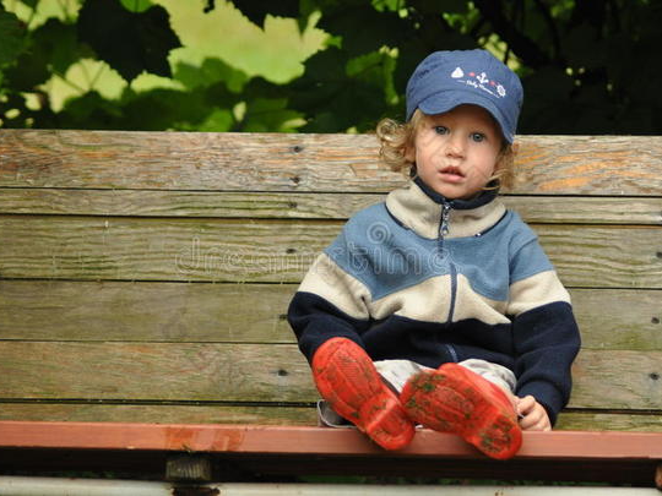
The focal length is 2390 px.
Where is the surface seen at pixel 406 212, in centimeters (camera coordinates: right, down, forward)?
(17, -8, 524)

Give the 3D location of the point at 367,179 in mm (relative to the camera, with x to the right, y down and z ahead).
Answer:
(96, -182, 6340)

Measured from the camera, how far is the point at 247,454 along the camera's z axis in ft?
14.2

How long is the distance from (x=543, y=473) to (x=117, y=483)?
3.38 feet

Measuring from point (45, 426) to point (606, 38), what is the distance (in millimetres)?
3526

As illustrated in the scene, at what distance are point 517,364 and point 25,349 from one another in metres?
1.79

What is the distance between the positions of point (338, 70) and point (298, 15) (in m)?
0.30

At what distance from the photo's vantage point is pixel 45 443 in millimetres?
4341

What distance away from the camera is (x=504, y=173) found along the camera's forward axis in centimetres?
527

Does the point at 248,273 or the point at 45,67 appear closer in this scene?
the point at 248,273

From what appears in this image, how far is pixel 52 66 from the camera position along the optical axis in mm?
8253

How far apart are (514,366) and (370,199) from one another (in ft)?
4.40

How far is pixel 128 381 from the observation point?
626 centimetres

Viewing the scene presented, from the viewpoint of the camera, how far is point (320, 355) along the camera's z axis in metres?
4.40

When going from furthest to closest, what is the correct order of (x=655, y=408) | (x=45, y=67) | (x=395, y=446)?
(x=45, y=67)
(x=655, y=408)
(x=395, y=446)

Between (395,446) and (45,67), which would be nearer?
(395,446)

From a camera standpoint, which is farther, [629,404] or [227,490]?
[629,404]

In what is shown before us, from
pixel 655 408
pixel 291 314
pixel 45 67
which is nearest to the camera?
pixel 291 314

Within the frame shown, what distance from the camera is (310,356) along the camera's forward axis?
15.8 ft

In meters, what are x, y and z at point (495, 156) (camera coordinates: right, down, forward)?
(0.36, -0.20, 5.22)

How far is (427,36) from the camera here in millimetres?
7392

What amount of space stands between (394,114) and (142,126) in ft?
3.42

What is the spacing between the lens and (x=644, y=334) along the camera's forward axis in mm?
6239
